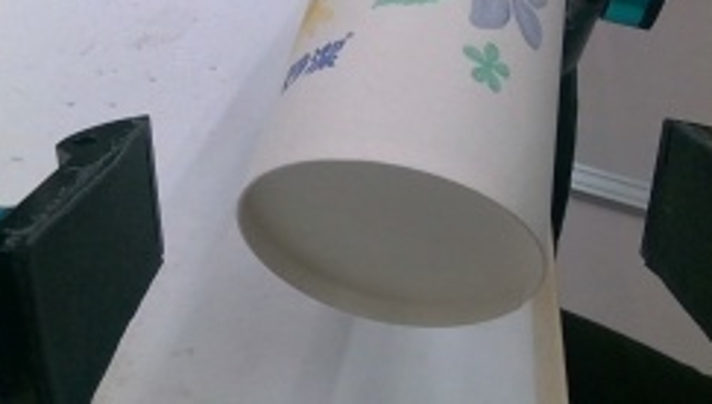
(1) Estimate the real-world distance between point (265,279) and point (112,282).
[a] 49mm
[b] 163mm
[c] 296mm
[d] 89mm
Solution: [b] 163mm
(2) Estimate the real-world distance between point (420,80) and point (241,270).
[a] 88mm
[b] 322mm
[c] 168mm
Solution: [c] 168mm
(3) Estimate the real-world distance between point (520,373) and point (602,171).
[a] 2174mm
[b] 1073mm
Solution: [b] 1073mm
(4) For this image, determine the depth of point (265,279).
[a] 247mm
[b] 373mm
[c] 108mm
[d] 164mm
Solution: [a] 247mm
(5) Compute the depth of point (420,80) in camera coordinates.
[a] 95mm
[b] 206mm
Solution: [a] 95mm
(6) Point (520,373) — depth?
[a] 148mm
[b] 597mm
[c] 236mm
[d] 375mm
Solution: [c] 236mm
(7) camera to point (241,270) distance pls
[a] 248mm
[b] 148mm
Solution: [a] 248mm
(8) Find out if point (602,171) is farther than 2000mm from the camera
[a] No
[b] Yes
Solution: [a] No
